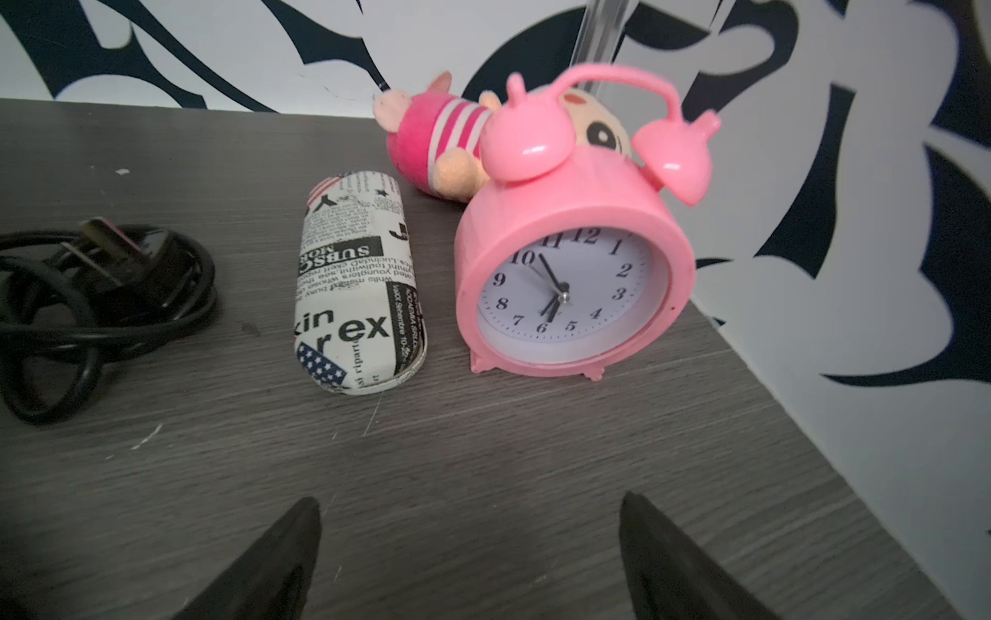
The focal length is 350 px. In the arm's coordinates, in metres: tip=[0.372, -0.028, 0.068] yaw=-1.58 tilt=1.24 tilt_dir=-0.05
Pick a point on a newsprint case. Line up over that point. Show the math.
Newsprint case: at (356, 284)
Where the gripper would land: (462, 558)
Gap right in the picture ~ -0.058 m
Gap up in the picture ~ 0.093 m
Picture right, in the arm's axes = (cos(yaw), sin(yaw)) = (cos(-1.58), sin(-1.58)) = (-0.009, -1.000)
Picture up, in the arm's axes = (-sin(yaw), cos(yaw)) = (1.000, -0.009)
Move = gap right * picture right + gap up * picture up = -0.058 * (-0.009, -1.000) + 0.093 * (1.000, -0.009) = (0.094, 0.057) m
Target = tip + move = (0.372, -0.028) + (0.094, 0.057) = (0.466, 0.029) m
Distance to move = sqrt(0.094**2 + 0.057**2) = 0.110 m
Lined up already (within 0.02 m)? 0.110 >= 0.02, so no
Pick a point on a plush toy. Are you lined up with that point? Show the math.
Plush toy: at (434, 140)
Where the gripper would land: (462, 558)
Gap right in the picture ~ -0.033 m
Gap up in the picture ~ 0.212 m
Picture right, in the arm's axes = (cos(yaw), sin(yaw)) = (cos(-1.58), sin(-1.58)) = (-0.009, -1.000)
Picture up, in the arm's axes = (-sin(yaw), cos(yaw)) = (1.000, -0.009)
Move = gap right * picture right + gap up * picture up = -0.033 * (-0.009, -1.000) + 0.212 * (1.000, -0.009) = (0.212, 0.031) m
Target = tip + move = (0.372, -0.028) + (0.212, 0.031) = (0.584, 0.003) m
Distance to move = sqrt(0.212**2 + 0.031**2) = 0.214 m
Lined up (within 0.02 m)? 0.214 >= 0.02, so no
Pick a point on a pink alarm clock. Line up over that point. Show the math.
Pink alarm clock: at (568, 279)
Where the gripper would land: (462, 558)
Gap right in the picture ~ 0.039 m
Gap up in the picture ~ 0.088 m
Picture right, in the arm's axes = (cos(yaw), sin(yaw)) = (cos(-1.58), sin(-1.58)) = (-0.009, -1.000)
Picture up, in the arm's axes = (-sin(yaw), cos(yaw)) = (1.000, -0.009)
Move = gap right * picture right + gap up * picture up = 0.039 * (-0.009, -1.000) + 0.088 * (1.000, -0.009) = (0.088, -0.040) m
Target = tip + move = (0.372, -0.028) + (0.088, -0.040) = (0.460, -0.068) m
Distance to move = sqrt(0.088**2 + (-0.040)**2) = 0.097 m
Lined up already (within 0.02 m)? 0.097 >= 0.02, so no
